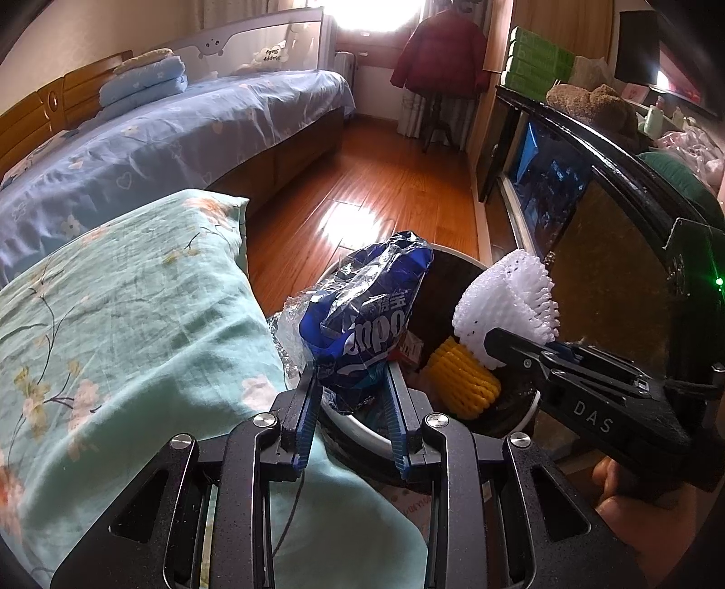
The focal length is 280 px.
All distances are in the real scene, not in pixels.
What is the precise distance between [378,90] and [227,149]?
1909 millimetres

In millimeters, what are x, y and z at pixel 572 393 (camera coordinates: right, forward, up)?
(86, 78, -37)

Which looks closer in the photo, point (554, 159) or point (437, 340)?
point (437, 340)

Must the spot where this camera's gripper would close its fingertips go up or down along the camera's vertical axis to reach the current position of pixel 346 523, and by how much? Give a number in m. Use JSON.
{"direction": "down", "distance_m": 0.074}

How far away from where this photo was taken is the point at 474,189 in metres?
1.295

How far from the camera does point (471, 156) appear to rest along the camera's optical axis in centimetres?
155.4

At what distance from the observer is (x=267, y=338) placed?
20.2 centimetres

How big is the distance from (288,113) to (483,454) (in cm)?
112.2

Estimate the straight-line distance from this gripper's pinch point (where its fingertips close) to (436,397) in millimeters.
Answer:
169

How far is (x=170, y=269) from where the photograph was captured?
19.5 cm

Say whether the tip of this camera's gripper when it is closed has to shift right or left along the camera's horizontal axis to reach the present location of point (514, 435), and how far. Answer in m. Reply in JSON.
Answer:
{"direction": "right", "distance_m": 0.050}

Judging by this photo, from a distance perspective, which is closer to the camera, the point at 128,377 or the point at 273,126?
the point at 128,377

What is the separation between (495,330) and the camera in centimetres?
15.1

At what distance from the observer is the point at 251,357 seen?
6.50 inches

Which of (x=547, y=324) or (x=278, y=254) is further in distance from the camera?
(x=278, y=254)

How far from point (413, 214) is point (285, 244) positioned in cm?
57.5

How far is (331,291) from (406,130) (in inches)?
90.27

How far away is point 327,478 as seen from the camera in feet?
0.390

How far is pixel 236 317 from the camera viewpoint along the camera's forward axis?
0.178m

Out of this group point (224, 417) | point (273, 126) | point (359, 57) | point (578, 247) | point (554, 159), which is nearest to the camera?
point (224, 417)

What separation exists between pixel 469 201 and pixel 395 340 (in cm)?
146.0

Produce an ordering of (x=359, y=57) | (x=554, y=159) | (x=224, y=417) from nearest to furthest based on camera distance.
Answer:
(x=224, y=417) → (x=554, y=159) → (x=359, y=57)

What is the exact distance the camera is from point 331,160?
148.6 cm

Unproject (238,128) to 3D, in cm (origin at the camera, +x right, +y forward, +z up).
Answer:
(-31.8, 65.3, 48.6)

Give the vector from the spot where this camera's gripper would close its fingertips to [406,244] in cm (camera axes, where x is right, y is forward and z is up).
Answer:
(3.1, 1.6, 6.3)

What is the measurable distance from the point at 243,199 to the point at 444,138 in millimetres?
2114

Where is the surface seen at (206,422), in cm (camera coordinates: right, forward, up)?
(-7.5, 12.4, -6.6)
